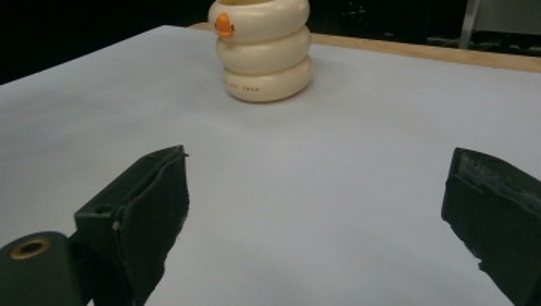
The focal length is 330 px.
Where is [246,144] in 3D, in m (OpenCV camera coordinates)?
(-0.021, -0.008, 0.292)

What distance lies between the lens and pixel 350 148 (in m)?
0.266

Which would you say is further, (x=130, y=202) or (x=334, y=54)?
(x=334, y=54)

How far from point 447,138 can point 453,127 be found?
0.057 feet

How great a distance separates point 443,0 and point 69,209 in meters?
1.851

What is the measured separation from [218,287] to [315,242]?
6.2 centimetres

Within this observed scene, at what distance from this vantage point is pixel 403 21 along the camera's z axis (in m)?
1.763

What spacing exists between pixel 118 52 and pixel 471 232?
604mm

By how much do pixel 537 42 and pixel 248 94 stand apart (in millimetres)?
2033

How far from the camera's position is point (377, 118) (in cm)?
29.7

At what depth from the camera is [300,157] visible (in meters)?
0.267

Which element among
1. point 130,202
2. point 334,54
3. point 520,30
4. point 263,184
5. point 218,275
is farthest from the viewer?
point 520,30

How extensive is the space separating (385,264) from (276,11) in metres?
0.231

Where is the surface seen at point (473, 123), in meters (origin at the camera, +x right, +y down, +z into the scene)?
(0.175, -0.026, 0.272)

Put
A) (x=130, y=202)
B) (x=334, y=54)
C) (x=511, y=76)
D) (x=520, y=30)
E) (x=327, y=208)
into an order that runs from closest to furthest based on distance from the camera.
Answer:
1. (x=130, y=202)
2. (x=327, y=208)
3. (x=511, y=76)
4. (x=334, y=54)
5. (x=520, y=30)

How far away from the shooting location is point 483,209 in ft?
0.250

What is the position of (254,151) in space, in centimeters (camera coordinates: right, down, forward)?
(-1.4, -0.1, 28.2)

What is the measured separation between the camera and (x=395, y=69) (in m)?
0.374

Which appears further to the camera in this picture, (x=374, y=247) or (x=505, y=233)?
(x=374, y=247)

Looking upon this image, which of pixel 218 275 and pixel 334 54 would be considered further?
pixel 334 54

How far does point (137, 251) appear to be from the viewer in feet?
0.222

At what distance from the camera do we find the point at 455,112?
11.32 inches

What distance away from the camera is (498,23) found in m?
1.377
